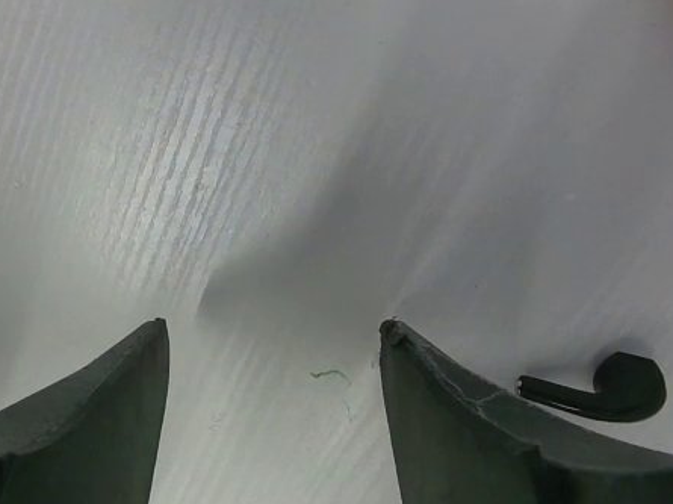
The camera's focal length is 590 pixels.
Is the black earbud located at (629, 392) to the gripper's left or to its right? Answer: I'd say right.
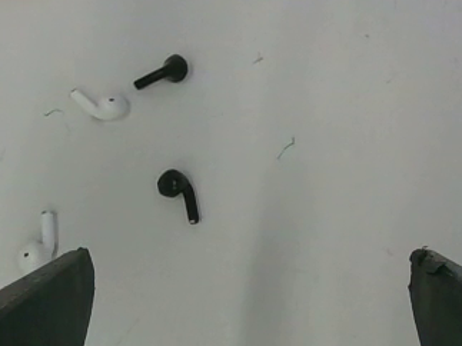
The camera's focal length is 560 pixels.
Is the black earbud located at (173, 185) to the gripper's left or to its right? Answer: I'd say left.
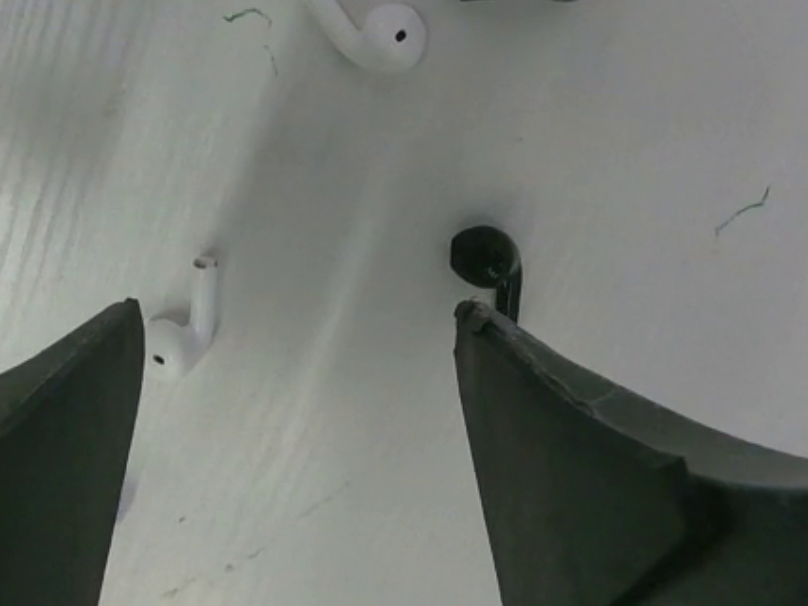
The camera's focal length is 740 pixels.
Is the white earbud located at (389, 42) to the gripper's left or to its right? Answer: I'd say right.
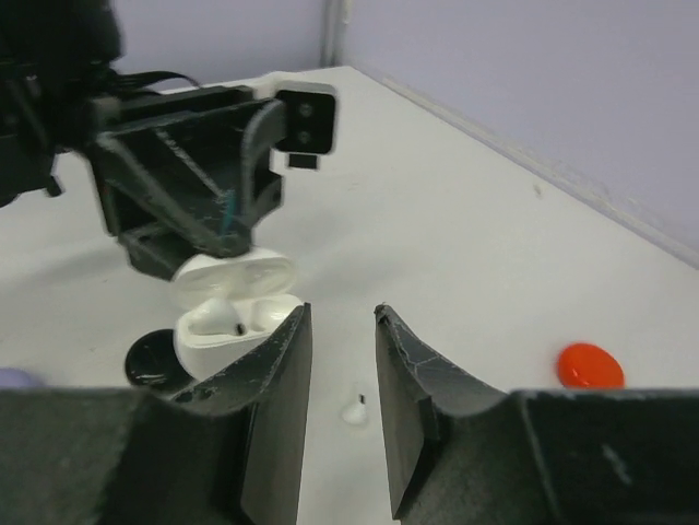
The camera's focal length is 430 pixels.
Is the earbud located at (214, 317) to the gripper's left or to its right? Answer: I'd say left.
